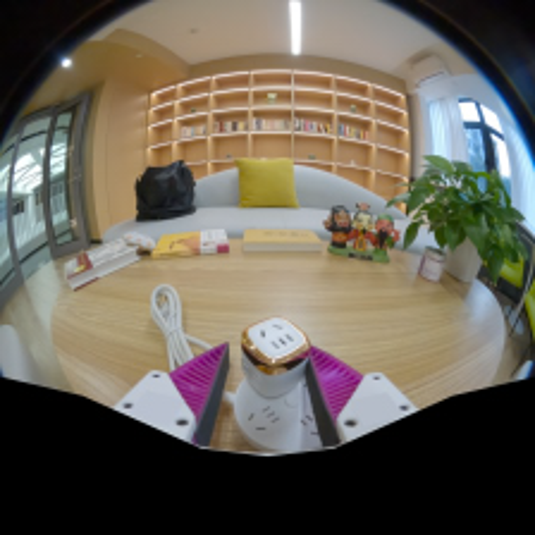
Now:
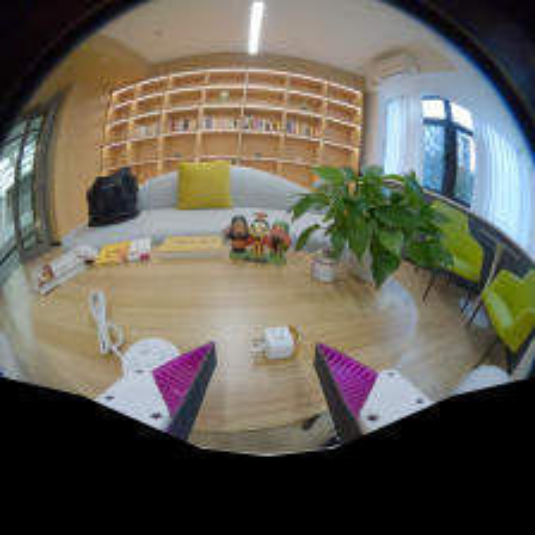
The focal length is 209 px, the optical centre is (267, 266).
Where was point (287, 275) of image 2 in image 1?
[399, 274]
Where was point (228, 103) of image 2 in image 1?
[277, 105]
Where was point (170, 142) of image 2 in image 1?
[220, 143]
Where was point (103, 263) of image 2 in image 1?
[164, 255]
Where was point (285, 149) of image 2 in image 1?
[339, 152]
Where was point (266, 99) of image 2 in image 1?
[314, 101]
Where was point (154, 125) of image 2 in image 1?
[200, 126]
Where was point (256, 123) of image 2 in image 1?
[307, 125]
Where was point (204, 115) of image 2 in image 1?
[253, 117]
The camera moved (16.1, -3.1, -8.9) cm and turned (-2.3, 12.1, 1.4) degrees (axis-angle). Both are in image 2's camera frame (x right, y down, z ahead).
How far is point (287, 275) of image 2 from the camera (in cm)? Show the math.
Match in image 1: (399, 274)
Lens distortion: too large to triangulate
Depth by eye ≈ 57.1 cm
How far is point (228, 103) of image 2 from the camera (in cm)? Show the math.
Match in image 1: (277, 105)
Lens distortion: too large to triangulate
Depth by eye ≈ 217.2 cm
